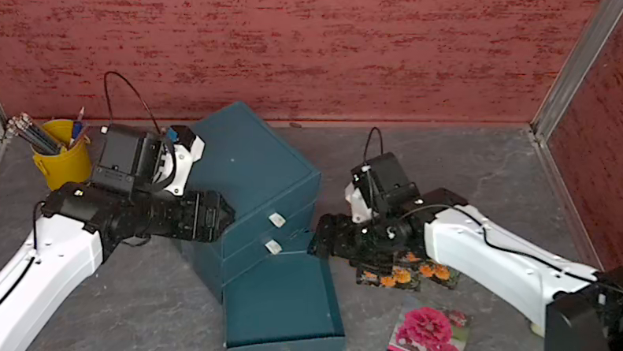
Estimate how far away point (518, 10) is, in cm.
105.3
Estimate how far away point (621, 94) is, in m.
1.025
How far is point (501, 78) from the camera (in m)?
1.187
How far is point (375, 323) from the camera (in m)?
0.953
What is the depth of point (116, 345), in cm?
92.1
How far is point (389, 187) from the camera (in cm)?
73.6
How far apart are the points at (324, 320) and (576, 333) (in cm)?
51.3
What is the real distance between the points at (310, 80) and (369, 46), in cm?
13.8
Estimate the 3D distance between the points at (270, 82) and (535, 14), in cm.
51.6
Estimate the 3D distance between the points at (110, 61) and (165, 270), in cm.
44.0
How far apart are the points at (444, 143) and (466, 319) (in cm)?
41.5
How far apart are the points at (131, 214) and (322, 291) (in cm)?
47.5
